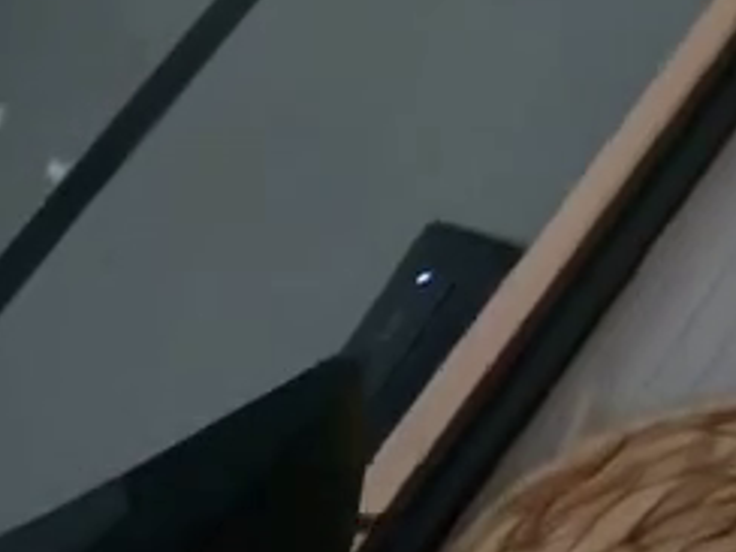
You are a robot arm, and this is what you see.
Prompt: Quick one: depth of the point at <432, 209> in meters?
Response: 1.35 metres.

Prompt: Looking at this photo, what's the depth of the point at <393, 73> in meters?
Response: Depth: 1.45 metres.

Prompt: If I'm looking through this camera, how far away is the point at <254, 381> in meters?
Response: Somewhere near 1.38 metres.

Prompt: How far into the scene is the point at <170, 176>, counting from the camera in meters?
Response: Its depth is about 1.55 metres.

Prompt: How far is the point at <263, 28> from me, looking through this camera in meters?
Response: Approximately 1.57 metres.

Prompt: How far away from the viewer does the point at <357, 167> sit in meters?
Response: Roughly 1.42 metres.

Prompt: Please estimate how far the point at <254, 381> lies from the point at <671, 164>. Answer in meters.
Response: Estimated: 1.07 metres.

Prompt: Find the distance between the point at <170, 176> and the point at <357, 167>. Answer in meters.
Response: I get 0.30 metres.

